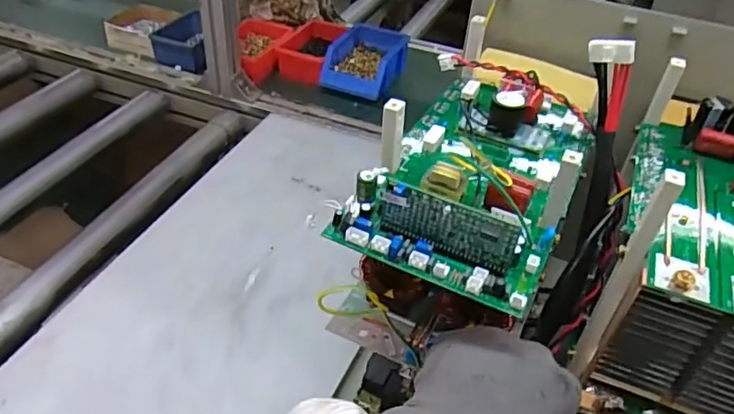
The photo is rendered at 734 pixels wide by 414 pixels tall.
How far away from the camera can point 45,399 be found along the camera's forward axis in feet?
1.672

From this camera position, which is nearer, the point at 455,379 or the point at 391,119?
the point at 455,379

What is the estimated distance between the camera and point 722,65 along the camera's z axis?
1.548 feet

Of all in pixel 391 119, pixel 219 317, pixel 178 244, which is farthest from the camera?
pixel 178 244

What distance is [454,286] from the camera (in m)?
0.320

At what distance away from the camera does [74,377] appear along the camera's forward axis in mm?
525

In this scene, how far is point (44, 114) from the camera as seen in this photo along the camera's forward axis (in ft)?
3.029

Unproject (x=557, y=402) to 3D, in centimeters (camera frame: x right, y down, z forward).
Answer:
(10.3, 10.6, 30.9)

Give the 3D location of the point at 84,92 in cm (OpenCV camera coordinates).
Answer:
(-48.0, -19.3, 96.9)

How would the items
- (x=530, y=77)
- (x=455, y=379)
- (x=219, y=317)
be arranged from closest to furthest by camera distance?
(x=455, y=379)
(x=530, y=77)
(x=219, y=317)

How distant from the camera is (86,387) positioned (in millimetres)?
517

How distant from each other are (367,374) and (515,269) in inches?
8.54

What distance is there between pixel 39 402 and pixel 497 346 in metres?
0.418

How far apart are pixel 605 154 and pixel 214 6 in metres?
0.627

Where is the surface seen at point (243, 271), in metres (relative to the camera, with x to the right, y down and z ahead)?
(-0.140, 0.073, 0.645)

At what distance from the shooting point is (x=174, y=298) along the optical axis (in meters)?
0.596

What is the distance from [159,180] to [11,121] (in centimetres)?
27.7

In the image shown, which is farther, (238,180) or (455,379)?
(238,180)

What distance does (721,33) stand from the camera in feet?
1.518

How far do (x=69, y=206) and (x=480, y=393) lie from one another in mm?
1183

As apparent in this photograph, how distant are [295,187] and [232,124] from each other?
198mm

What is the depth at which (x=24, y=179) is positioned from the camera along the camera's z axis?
0.751 meters

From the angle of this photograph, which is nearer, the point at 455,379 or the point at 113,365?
the point at 455,379
